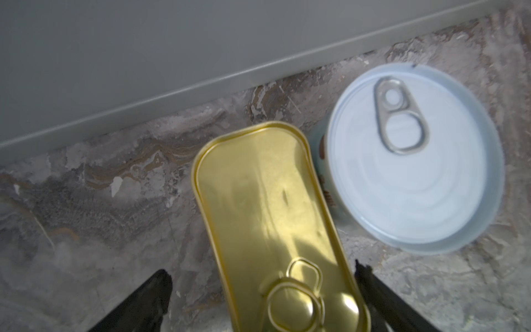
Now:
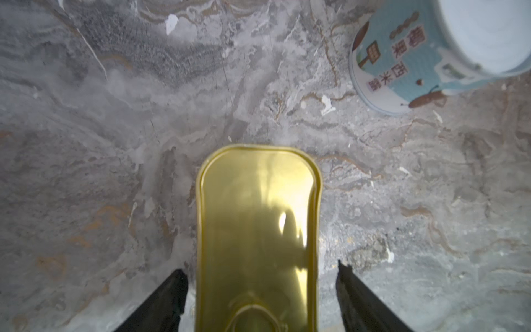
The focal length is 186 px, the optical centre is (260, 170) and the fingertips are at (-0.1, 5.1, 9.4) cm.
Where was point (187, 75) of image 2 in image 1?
[132, 234]
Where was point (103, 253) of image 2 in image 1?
out of view
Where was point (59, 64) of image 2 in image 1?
[12, 248]
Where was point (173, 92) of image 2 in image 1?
[118, 254]
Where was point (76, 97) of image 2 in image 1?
[25, 278]
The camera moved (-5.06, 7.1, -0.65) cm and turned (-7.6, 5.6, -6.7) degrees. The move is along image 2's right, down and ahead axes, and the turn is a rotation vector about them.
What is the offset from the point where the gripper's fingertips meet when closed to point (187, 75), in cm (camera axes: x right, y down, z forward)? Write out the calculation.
In image 1: (132, 234)
Lens distortion: small, but non-square pixels can throw off triangulation
Estimated depth ≈ 12.3 cm
Right of the camera ≈ -4.8 cm
Down from the camera ≈ -5.9 cm
Offset = (right, down, depth) - fingertips = (-4.8, -5.9, 12.3) - (-0.1, 5.1, 9.4) = (-4.7, -11.0, 2.9) cm
Between the fingers? no
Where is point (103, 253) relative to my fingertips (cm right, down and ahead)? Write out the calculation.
In image 1: out of view, so can't triangulate
Estimated depth ≈ 11.4 cm
Right of the camera ≈ -9.6 cm
Down from the camera ≈ 4.7 cm
Offset = (right, down, depth) - fingertips = (-9.6, 4.7, 11.4) - (-0.1, 5.1, 9.4) = (-9.5, -0.4, 2.0) cm
Between the fingers? no
